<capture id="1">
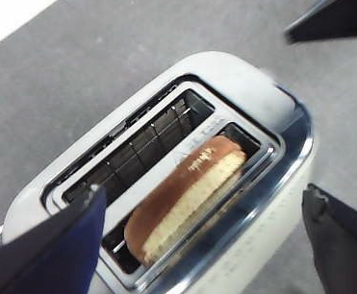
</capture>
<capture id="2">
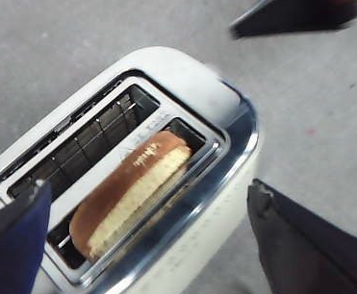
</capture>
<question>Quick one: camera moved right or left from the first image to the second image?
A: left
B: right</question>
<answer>B</answer>
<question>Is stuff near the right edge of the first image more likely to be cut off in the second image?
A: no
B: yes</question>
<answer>A</answer>
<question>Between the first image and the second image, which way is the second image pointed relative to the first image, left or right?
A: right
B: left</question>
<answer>A</answer>
